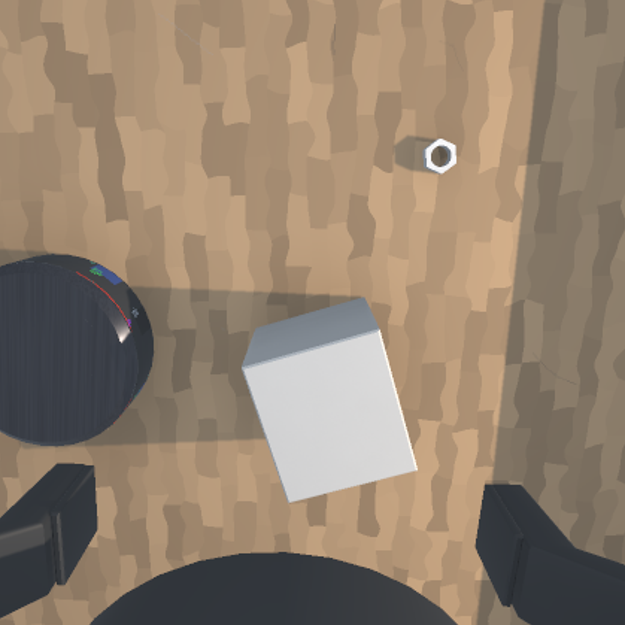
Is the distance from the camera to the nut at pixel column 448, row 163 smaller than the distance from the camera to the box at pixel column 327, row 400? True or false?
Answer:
False.
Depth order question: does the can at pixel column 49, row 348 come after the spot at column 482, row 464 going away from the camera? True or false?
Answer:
False.
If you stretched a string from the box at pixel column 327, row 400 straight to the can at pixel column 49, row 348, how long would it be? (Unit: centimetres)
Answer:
12.2 centimeters
